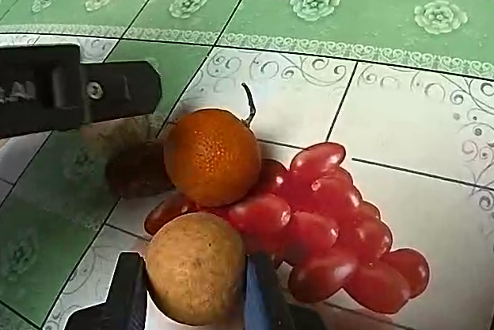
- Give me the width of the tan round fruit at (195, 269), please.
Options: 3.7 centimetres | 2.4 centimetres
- 2.4 centimetres
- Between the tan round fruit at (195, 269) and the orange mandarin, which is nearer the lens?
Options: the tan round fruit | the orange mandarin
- the tan round fruit
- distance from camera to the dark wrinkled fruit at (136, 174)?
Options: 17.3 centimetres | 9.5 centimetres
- 17.3 centimetres
